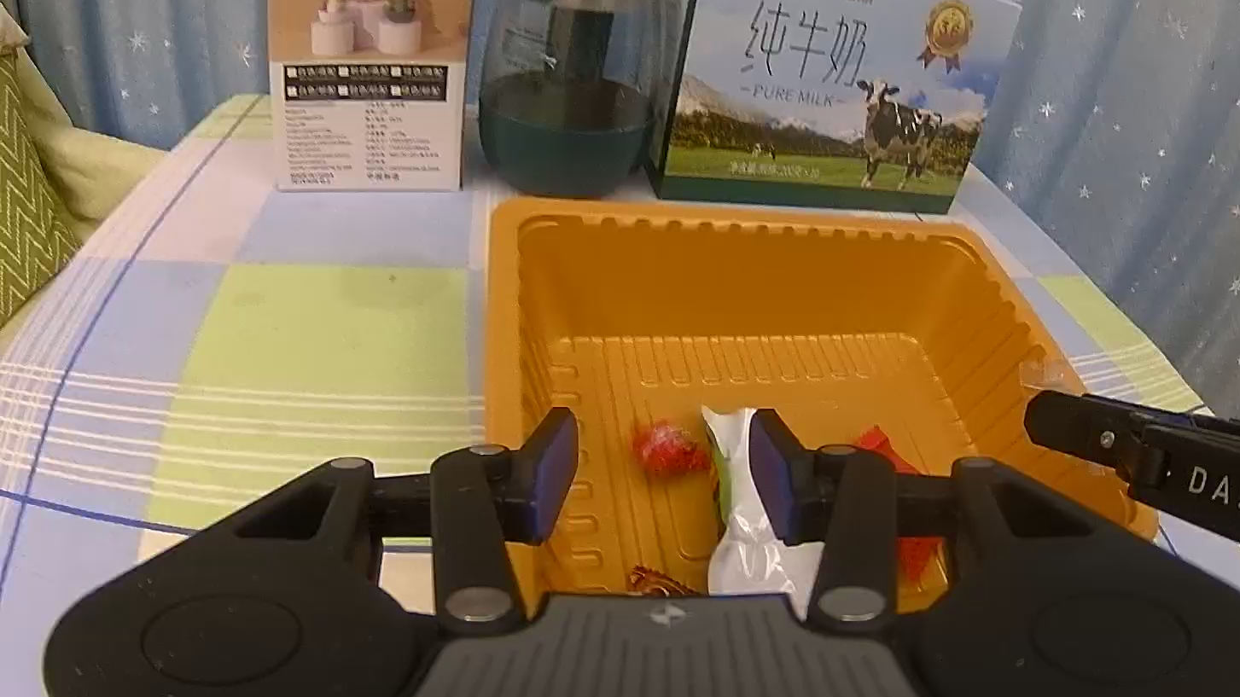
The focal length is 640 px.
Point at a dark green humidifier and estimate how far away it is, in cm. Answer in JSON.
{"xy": [576, 40], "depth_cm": 37.6}
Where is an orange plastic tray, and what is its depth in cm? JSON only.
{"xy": [623, 314], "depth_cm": 31.9}
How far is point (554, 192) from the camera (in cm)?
42.6
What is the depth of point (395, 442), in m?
0.253
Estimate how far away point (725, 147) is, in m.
0.452
